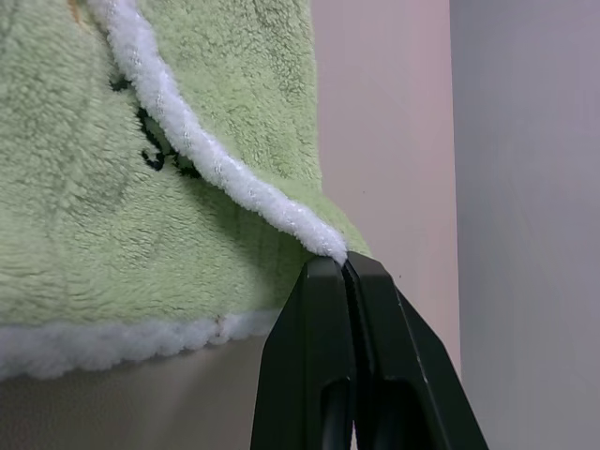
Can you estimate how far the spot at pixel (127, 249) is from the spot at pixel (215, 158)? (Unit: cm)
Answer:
3cm.
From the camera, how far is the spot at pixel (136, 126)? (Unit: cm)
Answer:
8cm.
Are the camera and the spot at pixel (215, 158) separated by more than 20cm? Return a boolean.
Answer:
False
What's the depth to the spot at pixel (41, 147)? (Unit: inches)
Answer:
3in.
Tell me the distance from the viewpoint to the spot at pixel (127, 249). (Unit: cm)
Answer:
8cm.
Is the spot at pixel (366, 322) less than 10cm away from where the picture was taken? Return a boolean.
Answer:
True
